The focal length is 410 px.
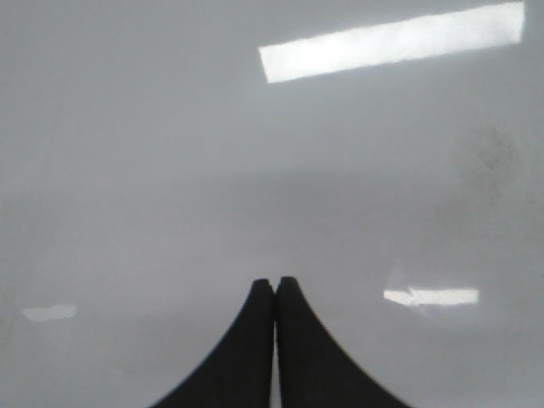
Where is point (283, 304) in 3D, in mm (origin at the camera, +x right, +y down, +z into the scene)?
(2, 25, 95)

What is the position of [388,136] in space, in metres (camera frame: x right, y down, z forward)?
(0.053, -0.028, 0.196)

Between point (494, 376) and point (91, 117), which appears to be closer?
point (494, 376)

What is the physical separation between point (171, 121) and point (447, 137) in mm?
136

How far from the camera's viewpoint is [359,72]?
202mm

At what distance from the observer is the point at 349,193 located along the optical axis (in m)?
0.20

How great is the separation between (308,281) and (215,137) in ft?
0.28

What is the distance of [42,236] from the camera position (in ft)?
0.72

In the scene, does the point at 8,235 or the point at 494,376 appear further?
the point at 8,235

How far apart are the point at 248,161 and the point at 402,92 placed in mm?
80

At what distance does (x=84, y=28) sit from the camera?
0.23 m

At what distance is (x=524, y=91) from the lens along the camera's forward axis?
7.39 inches

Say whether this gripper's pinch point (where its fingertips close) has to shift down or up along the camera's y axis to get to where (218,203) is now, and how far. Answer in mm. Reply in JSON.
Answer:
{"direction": "up", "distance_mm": 28}

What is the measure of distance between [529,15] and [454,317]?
0.14 meters

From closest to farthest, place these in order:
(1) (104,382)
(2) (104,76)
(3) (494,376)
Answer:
1. (3) (494,376)
2. (1) (104,382)
3. (2) (104,76)

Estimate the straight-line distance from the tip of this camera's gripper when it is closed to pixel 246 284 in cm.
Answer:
8.4

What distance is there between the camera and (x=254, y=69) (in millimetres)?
212

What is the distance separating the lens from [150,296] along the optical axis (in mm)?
206

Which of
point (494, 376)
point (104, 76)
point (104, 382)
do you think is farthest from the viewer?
point (104, 76)

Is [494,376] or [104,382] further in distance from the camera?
[104,382]

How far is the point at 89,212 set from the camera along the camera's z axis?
0.22 m

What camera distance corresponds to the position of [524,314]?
17.6 centimetres

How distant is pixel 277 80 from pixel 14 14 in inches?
6.39

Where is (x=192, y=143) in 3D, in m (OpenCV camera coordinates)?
(-0.042, -0.027, 0.213)

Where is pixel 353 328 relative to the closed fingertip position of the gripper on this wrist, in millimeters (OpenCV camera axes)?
(34, 28, 71)

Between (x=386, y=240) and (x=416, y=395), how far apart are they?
0.220 ft

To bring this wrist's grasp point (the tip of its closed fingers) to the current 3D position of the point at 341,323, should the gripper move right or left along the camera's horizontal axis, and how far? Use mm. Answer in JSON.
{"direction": "right", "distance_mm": 29}
